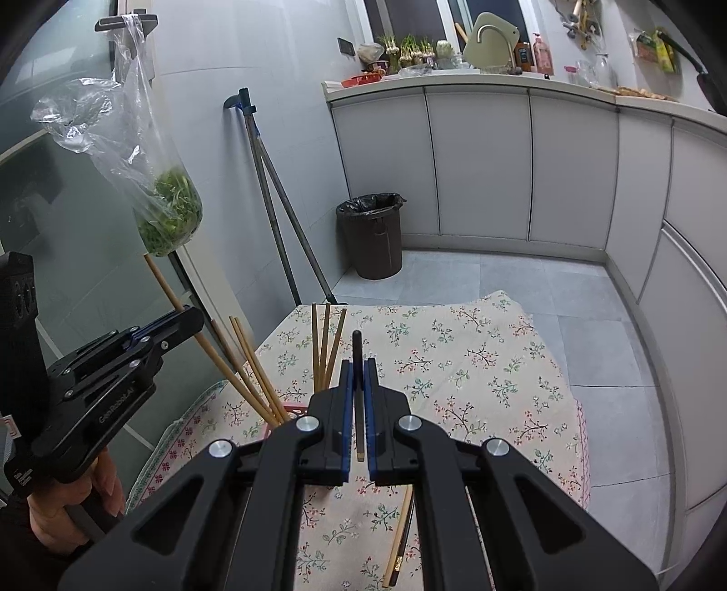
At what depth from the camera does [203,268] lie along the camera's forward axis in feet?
1.488

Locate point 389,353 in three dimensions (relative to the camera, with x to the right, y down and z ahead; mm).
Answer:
(53, 90, 472)

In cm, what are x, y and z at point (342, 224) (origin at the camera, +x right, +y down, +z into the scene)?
(-6.1, -30.4, 109.1)

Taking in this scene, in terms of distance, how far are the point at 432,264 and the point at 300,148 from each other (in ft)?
2.356

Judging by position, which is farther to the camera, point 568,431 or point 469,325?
point 469,325

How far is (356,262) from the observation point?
3.841ft

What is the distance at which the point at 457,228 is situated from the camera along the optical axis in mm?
1144

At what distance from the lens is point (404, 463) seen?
6.3cm

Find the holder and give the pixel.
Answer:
(296,407)

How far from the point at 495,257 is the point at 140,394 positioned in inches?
50.28

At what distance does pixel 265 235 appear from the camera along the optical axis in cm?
76.7

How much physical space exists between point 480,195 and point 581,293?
576 mm

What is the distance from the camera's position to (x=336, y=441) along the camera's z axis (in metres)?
0.070

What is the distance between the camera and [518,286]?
95.8 cm

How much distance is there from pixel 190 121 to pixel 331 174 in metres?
0.685

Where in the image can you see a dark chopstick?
(358, 355)

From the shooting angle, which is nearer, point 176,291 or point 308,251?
point 176,291

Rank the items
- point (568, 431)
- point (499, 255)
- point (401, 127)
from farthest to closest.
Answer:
1. point (499, 255)
2. point (401, 127)
3. point (568, 431)

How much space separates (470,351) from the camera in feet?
1.443
